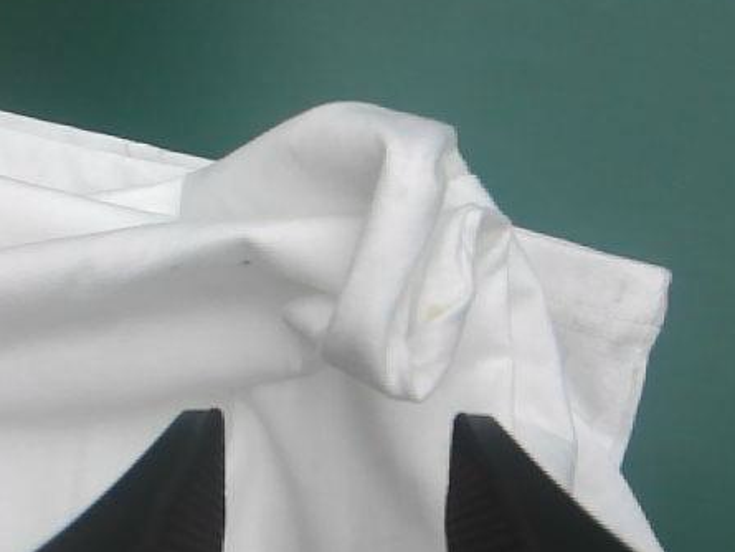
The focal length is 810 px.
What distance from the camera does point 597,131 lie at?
0.759ft

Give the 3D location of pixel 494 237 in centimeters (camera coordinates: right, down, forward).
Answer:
(2.9, -0.9, 18.9)

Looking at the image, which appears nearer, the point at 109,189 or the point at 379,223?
the point at 379,223

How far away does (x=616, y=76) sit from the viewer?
0.231 meters

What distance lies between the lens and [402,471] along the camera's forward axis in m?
0.192

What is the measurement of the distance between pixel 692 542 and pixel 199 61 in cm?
19.4

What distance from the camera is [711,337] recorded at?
0.230 m

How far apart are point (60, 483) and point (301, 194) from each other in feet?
0.396

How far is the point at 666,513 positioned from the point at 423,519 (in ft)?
0.268

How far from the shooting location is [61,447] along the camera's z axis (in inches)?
9.23

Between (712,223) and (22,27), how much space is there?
0.208m

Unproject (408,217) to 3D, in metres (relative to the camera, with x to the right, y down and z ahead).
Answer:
(0.008, -0.011, 0.157)

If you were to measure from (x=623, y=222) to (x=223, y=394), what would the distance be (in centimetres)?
12.0

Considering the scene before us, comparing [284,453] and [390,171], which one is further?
[284,453]

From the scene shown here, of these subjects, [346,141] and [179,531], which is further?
[346,141]

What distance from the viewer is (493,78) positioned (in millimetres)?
233

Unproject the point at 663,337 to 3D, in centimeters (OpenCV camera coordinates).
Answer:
(8.1, 1.7, 23.1)

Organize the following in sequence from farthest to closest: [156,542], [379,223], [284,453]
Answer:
[284,453] → [379,223] → [156,542]

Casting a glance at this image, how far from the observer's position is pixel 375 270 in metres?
0.155

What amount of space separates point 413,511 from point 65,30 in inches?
6.74

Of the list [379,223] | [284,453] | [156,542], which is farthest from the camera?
[284,453]

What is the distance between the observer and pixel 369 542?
19.7 cm

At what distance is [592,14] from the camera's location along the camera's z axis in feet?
0.757
